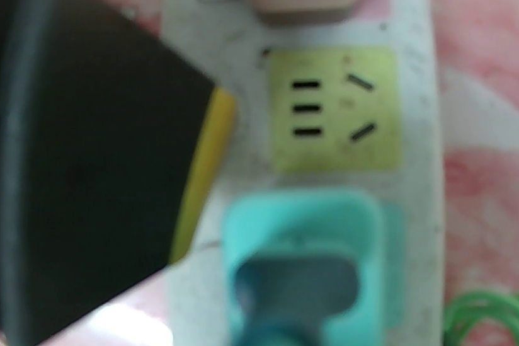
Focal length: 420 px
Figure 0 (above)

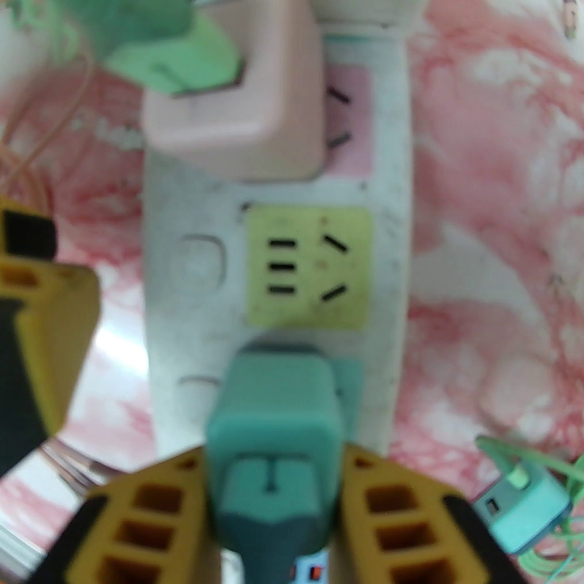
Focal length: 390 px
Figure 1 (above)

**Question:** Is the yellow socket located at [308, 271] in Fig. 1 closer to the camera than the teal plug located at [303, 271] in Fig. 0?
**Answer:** no

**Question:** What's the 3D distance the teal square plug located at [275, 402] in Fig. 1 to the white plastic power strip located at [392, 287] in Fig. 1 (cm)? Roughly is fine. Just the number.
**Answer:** 5

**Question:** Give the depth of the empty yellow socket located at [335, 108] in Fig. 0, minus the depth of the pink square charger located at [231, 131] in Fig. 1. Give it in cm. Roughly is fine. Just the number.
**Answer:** 5

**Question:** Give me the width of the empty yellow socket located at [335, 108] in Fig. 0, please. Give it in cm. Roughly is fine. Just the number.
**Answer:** 3

